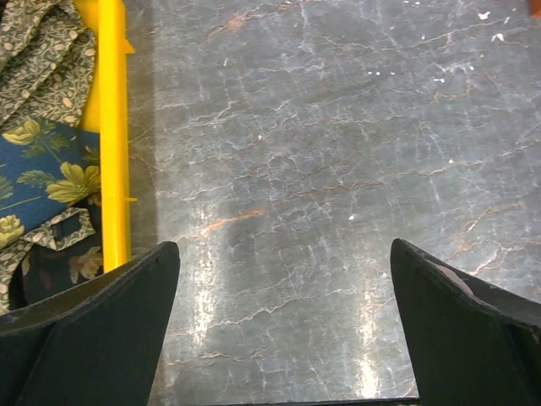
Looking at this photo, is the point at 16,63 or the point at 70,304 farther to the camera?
the point at 16,63

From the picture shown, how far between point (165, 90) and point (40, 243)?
155 millimetres

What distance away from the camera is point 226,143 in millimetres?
319

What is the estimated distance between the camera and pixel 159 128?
317mm

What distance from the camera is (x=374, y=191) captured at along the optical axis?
0.322 m

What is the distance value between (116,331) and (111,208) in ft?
0.565

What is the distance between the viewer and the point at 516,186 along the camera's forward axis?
12.83 inches

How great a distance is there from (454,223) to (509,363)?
0.927 feet

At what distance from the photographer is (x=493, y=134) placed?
32.7 centimetres

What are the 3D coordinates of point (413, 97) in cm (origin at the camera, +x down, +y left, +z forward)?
(-9.6, -13.0, 32.6)

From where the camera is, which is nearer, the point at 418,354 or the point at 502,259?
the point at 418,354

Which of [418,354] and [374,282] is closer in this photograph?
[418,354]

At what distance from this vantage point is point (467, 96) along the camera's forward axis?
0.327m

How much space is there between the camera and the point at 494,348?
73mm

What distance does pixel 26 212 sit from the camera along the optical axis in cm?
25.6

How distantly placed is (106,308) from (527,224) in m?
0.364

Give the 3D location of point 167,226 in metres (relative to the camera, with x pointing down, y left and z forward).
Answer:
(0.020, 0.087, 0.315)
